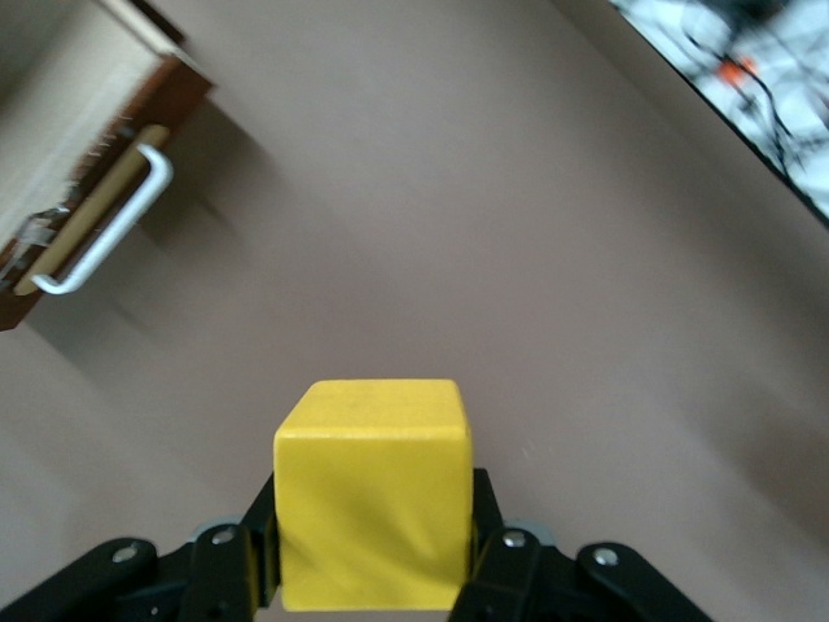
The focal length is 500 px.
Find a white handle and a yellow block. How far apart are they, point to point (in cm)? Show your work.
White handle: pixel (159, 175), depth: about 44.3 cm
Yellow block: pixel (372, 454), depth: about 12.3 cm
Gap in the image plane: about 26.9 cm
Depth gap = 44.3 - 12.3 = 32.0 cm
Straight-line distance = sqrt(gap in the image plane^2 + depth gap^2) = sqrt(26.9^2 + 32.0^2) = 41.8 cm
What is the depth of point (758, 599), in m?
0.62
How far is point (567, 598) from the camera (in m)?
0.10
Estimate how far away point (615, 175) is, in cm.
57.4
